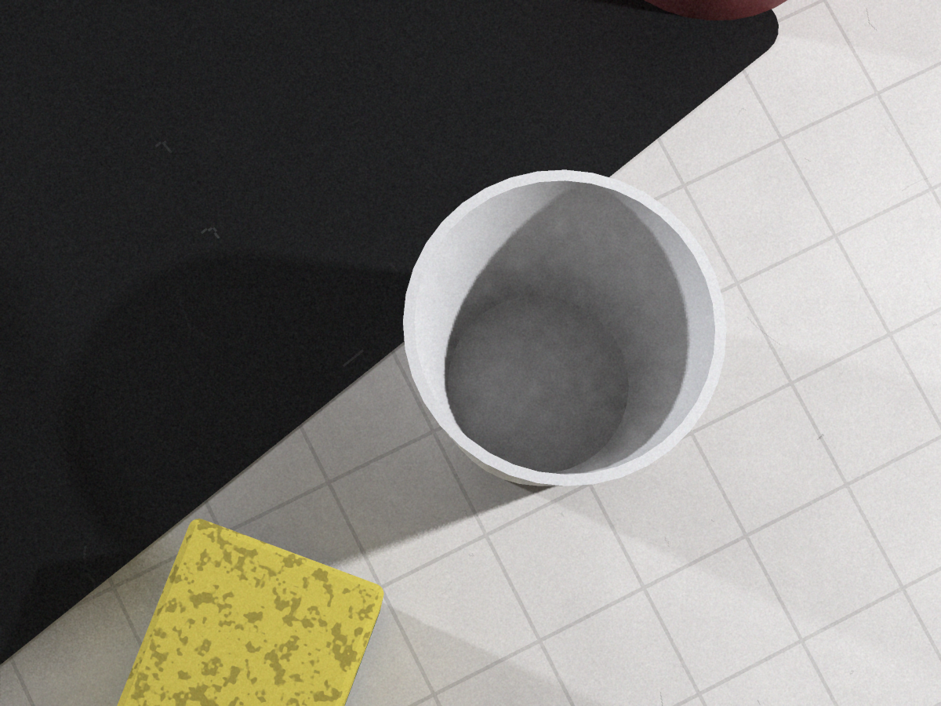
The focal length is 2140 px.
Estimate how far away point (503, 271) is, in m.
0.617
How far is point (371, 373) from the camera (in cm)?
63.6
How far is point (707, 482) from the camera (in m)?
0.635
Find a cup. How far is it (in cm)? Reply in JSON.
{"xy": [564, 329], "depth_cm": 63.8}
